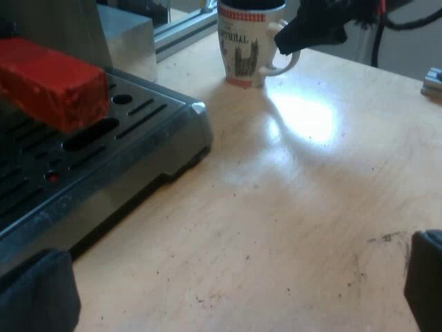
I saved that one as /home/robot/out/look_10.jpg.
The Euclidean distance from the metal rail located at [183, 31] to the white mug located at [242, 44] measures 0.163 m.
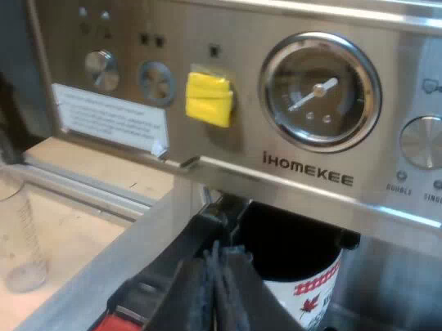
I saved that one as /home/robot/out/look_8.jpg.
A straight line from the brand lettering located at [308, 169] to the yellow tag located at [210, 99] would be 0.052 m long.
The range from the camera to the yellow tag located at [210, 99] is 0.214 m.
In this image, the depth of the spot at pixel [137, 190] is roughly 0.631 m.
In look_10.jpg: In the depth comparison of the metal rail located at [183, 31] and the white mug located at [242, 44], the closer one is the white mug.
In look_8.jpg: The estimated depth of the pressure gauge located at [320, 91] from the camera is 0.195 m.
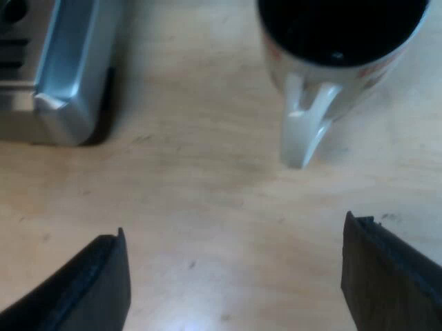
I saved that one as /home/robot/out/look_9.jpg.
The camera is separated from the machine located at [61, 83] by 0.274 m.
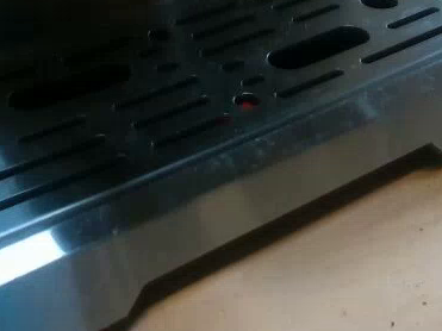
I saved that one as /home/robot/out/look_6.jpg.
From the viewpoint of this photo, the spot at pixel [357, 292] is 0.297 m away.
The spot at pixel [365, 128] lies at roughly 0.303 m from the camera.
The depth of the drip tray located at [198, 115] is 0.292 m.
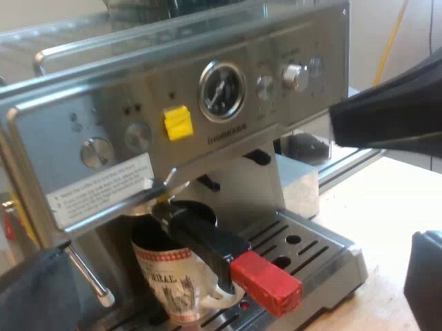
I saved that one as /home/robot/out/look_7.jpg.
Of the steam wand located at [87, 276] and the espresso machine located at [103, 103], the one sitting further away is the steam wand.
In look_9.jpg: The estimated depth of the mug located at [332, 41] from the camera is 0.306 m.
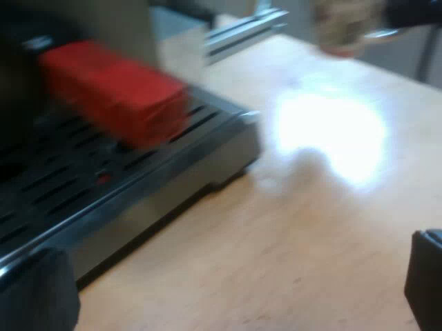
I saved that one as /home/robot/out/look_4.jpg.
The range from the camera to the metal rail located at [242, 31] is 0.621 m.
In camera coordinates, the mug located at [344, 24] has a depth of 0.385 m.
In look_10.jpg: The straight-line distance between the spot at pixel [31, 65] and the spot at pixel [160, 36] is 0.475 m.
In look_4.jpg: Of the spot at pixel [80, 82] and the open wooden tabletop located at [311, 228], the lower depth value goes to the spot at pixel [80, 82].
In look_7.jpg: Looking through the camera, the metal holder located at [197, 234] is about 0.303 m away.
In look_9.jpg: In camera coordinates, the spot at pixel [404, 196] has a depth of 0.278 m.
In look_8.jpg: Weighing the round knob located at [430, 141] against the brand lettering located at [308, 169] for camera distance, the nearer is the round knob.
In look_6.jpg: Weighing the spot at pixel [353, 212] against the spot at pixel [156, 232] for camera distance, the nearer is the spot at pixel [156, 232].
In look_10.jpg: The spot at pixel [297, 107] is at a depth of 0.507 m.
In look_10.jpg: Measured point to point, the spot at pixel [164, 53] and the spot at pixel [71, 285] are 0.518 m apart.
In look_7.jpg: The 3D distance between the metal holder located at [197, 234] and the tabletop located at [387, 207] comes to 0.430 m.
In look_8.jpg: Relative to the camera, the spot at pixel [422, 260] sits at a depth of 0.346 m.
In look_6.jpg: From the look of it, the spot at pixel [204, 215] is 0.268 m from the camera.
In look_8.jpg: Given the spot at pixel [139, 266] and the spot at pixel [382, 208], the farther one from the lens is the spot at pixel [139, 266].
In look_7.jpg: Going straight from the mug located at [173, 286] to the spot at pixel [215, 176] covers 0.162 m.
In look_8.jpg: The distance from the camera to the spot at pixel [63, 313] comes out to 0.394 m.
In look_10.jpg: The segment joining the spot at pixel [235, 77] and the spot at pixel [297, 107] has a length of 0.091 m.
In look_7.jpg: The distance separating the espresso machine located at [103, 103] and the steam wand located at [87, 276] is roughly 0.212 m.
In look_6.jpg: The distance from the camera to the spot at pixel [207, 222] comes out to 0.271 m.
